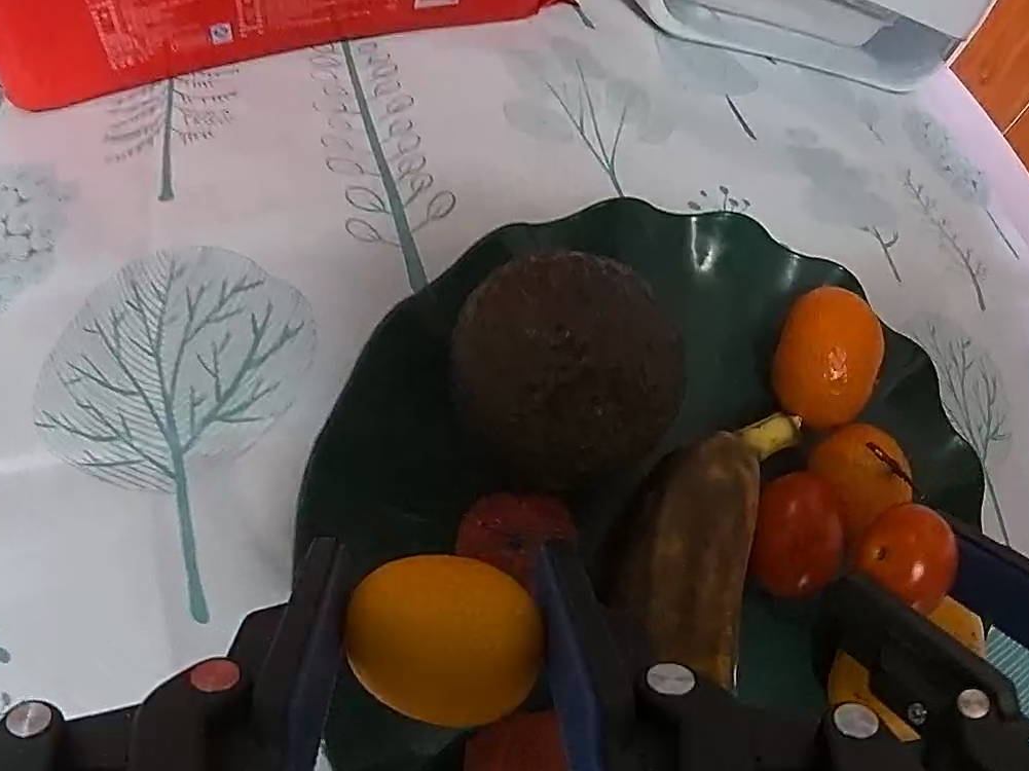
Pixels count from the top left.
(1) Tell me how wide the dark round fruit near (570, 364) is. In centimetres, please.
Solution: 5.8cm
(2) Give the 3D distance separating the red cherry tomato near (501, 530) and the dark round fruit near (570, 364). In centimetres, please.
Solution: 4.3cm
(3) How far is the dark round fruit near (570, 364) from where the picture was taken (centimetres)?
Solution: 14.1cm
